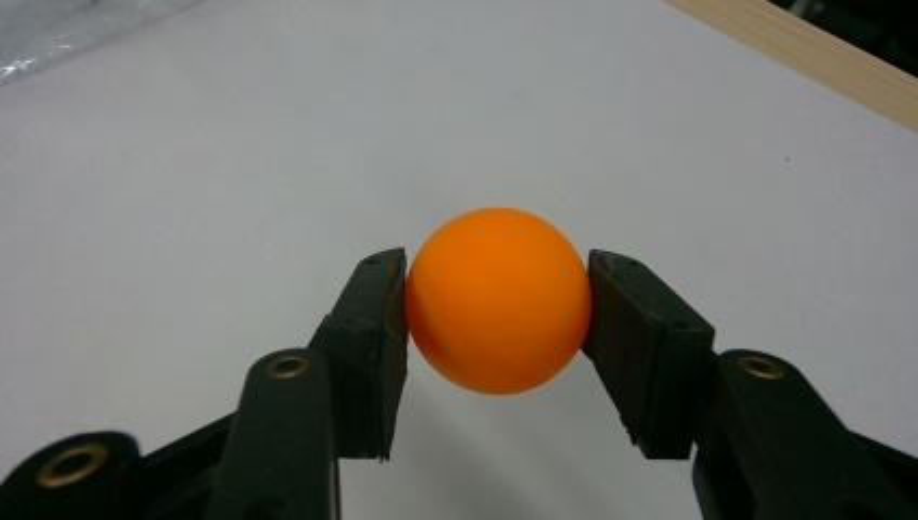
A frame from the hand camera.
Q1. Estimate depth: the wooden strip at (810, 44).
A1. 318 millimetres.

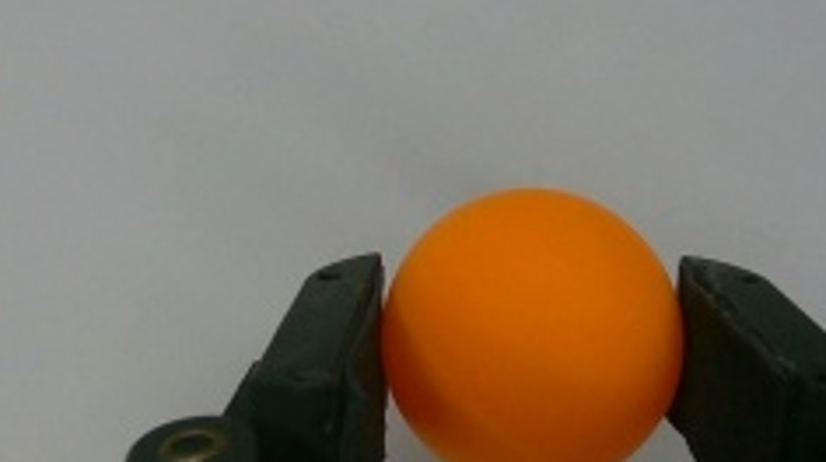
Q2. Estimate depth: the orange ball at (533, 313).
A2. 83 millimetres.

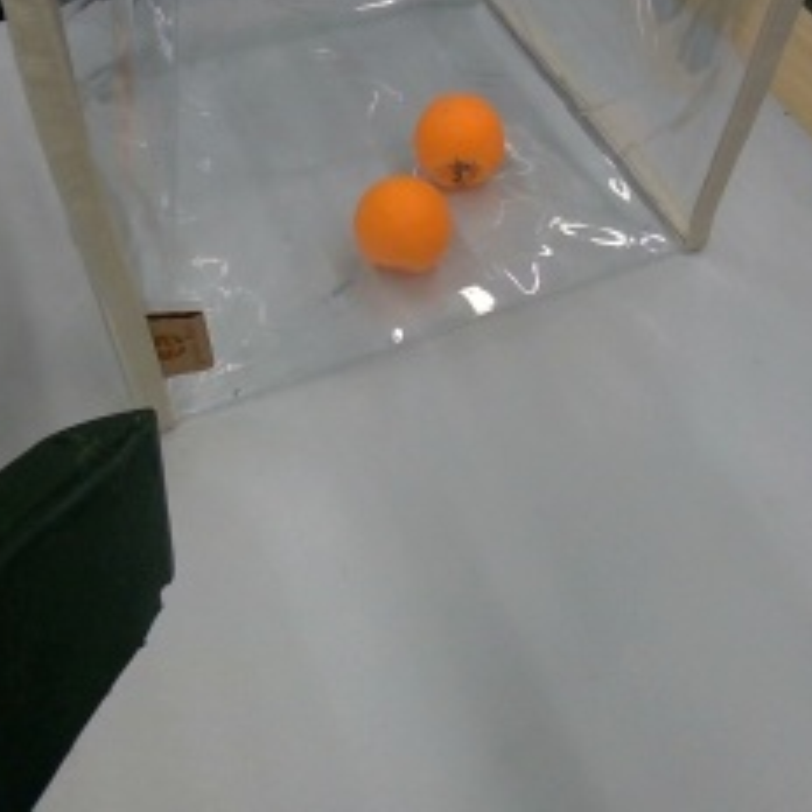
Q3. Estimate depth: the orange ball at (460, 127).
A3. 330 millimetres.

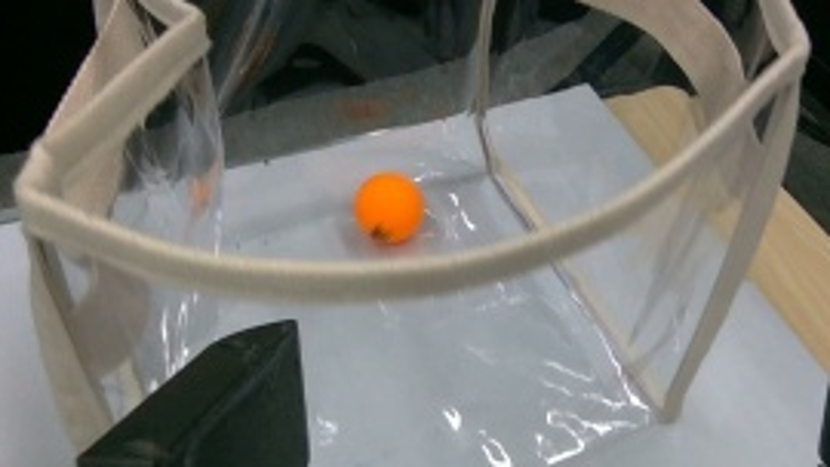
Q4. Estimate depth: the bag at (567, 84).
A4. 508 millimetres.

